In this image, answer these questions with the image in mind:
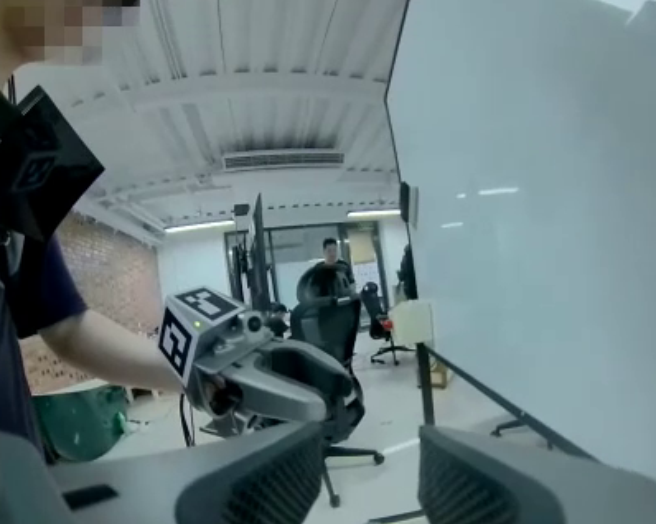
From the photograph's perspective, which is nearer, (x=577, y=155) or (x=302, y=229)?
(x=577, y=155)

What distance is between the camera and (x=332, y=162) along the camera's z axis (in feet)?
9.76

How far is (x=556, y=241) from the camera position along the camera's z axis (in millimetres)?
196

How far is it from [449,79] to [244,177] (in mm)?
2978

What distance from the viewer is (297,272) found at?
4.61 meters

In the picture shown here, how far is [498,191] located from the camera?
0.29 m

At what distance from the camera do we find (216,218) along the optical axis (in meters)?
4.48

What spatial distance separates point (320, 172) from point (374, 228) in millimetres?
1871

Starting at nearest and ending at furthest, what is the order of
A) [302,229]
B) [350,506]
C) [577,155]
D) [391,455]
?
[577,155] → [350,506] → [391,455] → [302,229]

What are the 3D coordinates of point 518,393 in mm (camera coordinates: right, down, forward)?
(267, 182, 258)

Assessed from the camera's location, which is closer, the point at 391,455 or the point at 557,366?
the point at 557,366

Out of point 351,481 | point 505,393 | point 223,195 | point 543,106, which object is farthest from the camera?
point 223,195

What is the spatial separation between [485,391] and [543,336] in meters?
0.19

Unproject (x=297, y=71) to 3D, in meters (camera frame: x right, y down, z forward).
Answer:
(-0.308, -1.651, 1.954)

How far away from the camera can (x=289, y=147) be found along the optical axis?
10.298 feet

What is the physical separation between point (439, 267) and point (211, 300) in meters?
0.48

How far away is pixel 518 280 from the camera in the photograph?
0.873ft

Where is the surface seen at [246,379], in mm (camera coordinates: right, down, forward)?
(-75, 101, 203)

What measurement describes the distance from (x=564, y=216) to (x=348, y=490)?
1.46 meters

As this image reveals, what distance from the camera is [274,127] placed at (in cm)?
270.3

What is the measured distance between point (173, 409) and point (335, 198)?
4049 millimetres

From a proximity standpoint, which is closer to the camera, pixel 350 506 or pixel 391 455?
pixel 350 506

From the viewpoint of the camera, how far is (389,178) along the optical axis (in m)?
4.11
